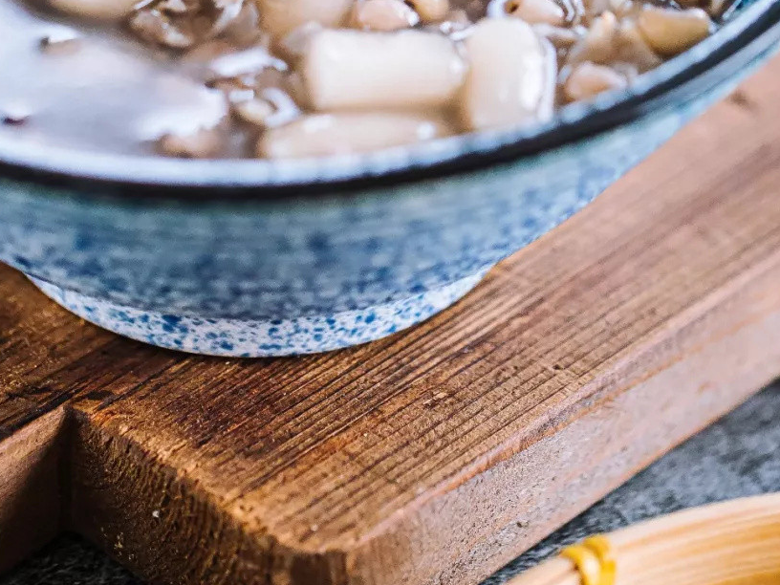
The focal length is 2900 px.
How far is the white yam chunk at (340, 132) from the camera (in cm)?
43.4
